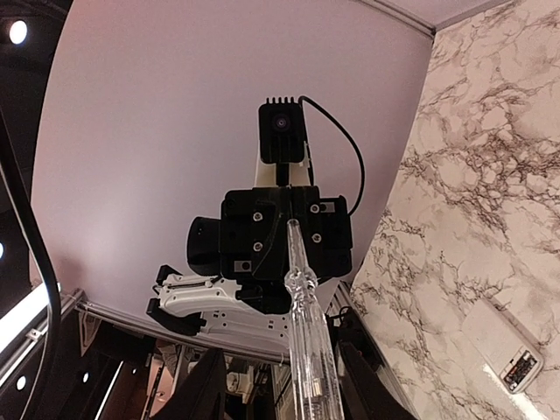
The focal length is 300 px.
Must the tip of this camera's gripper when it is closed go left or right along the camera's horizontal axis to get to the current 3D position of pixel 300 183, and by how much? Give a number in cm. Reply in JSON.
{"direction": "right", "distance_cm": 2.1}

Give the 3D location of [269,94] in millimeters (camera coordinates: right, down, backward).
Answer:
(-9, -262, -662)

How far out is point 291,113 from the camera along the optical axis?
0.776 ft

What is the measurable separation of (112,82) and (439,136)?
0.74 metres

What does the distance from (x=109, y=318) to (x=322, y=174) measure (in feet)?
2.39

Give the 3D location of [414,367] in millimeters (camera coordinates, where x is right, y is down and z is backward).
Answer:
(230, 259, -407)

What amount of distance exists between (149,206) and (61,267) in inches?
14.08

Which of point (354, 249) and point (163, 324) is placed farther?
point (354, 249)

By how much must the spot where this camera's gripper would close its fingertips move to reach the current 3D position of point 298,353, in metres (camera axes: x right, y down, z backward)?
(0.006, -0.005, 0.006)

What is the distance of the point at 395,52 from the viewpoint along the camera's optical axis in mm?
658

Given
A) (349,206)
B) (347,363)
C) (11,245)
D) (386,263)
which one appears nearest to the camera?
(347,363)

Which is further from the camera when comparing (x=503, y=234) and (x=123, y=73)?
(x=123, y=73)

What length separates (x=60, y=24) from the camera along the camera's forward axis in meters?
2.08

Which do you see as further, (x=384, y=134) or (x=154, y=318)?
(x=384, y=134)

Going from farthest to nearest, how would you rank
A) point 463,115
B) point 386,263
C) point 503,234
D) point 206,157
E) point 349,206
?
1. point 349,206
2. point 206,157
3. point 386,263
4. point 463,115
5. point 503,234

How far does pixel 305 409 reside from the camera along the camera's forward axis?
0.241ft

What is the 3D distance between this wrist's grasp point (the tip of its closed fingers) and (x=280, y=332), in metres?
0.48

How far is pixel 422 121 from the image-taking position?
595 mm

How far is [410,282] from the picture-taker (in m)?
0.50

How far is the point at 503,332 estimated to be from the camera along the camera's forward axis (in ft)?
0.85

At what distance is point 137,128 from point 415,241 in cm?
65.6

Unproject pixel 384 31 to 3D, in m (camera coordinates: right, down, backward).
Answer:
(0.284, -0.451, -0.643)

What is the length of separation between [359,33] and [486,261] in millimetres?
594

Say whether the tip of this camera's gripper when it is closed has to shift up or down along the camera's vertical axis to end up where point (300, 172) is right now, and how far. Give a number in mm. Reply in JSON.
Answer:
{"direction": "up", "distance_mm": 81}

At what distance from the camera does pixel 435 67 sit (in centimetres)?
57.3

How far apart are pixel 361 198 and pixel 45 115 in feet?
2.85

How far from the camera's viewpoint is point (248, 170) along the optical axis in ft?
2.31
